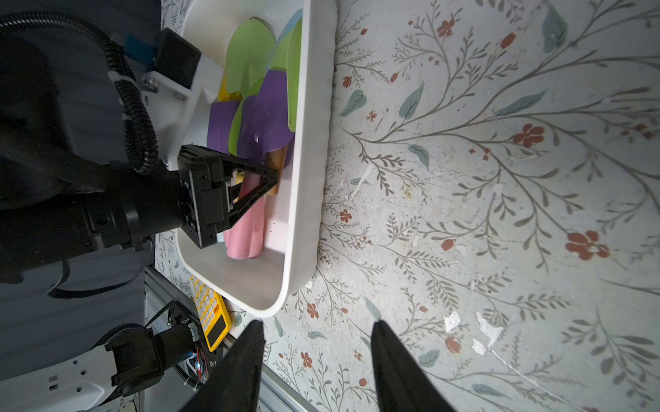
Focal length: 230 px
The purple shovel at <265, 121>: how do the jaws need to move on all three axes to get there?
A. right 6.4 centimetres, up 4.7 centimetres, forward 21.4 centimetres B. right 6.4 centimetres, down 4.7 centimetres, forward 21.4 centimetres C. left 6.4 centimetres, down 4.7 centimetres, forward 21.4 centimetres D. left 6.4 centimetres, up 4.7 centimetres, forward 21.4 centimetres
D

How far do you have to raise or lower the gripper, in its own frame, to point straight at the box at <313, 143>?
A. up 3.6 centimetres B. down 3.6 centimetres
A

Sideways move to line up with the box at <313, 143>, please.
left 0.8 centimetres

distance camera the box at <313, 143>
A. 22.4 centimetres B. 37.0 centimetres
A

